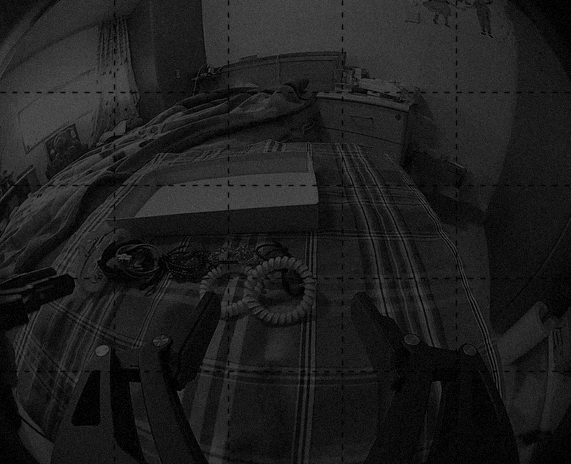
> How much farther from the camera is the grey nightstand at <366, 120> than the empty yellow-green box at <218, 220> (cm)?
About 54.2 cm
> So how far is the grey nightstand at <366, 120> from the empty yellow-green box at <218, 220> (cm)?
About 82.6 cm
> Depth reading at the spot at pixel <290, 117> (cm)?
About 78.9 cm
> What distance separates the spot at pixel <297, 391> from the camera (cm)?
About 11.6 cm
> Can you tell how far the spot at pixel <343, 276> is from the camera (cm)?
About 18.6 cm
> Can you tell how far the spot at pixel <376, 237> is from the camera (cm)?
About 21.8 cm
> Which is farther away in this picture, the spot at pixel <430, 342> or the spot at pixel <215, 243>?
The spot at pixel <215, 243>
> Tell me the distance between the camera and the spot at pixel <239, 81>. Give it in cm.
About 141.5 cm
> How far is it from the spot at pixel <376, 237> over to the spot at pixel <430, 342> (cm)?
About 12.2 cm
